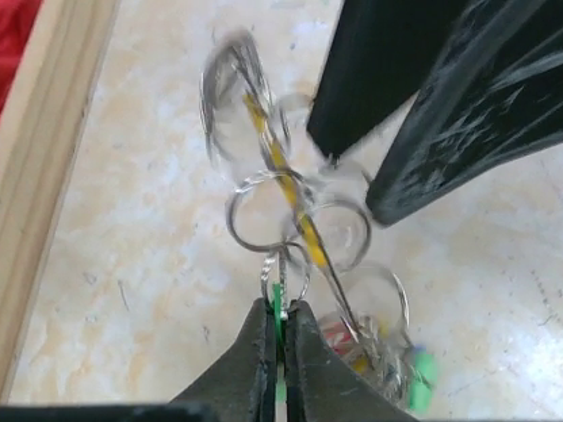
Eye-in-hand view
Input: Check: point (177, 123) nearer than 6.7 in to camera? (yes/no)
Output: no
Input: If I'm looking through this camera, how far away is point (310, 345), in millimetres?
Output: about 108 mm
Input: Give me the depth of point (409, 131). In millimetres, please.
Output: about 101 mm
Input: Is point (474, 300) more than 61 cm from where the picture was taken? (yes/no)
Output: no
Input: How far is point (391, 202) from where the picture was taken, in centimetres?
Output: about 10.8 cm
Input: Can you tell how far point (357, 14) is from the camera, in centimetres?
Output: about 10.7 cm
